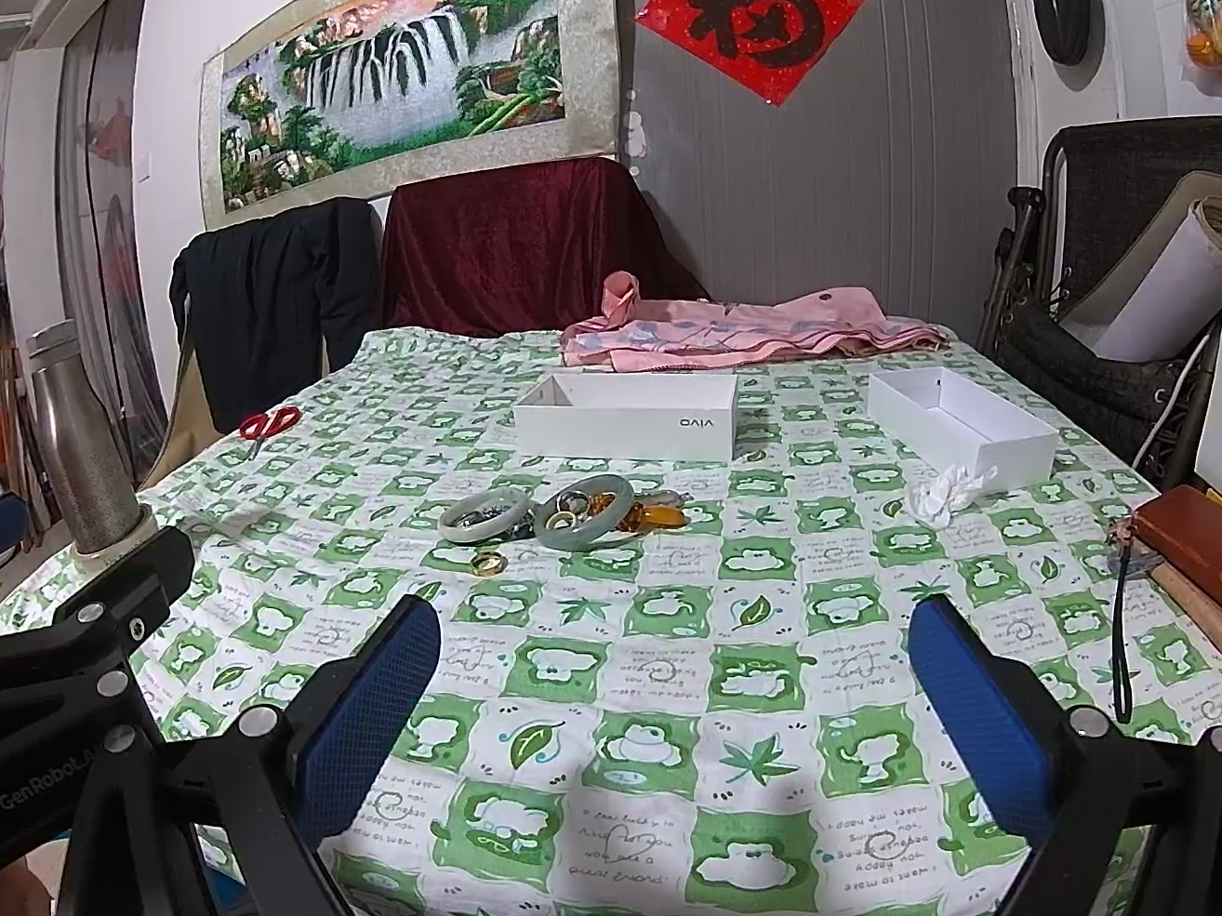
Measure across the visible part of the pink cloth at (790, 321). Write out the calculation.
Real span: about 50.9 cm
Opposite edges: (583, 321), (918, 321)
Span in pixels = 918 - 583 = 335 px
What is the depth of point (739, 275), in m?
1.055
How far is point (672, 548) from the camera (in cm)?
35.0
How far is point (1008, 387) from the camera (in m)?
0.599
